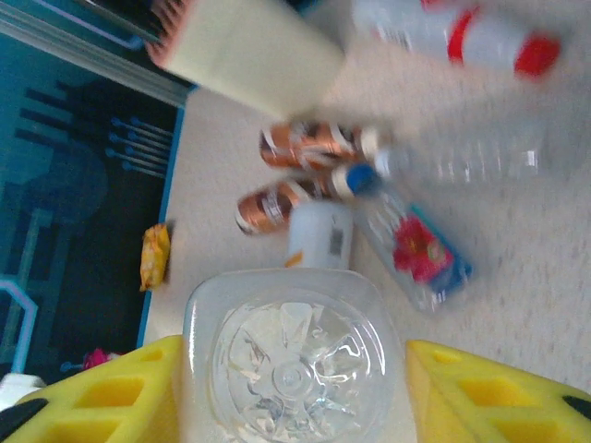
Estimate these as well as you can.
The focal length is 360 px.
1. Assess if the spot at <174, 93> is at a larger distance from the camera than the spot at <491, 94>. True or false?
true
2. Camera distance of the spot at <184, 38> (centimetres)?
36.0 centimeters
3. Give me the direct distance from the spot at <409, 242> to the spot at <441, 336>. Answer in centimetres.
8.9 centimeters
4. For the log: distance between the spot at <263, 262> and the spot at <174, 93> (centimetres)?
59.9 centimeters
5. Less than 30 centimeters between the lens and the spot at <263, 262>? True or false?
false
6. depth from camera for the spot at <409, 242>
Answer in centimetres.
28.3 centimeters
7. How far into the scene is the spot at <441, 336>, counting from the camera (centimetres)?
30.2 centimeters
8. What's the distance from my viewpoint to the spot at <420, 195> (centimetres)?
34.5 centimeters
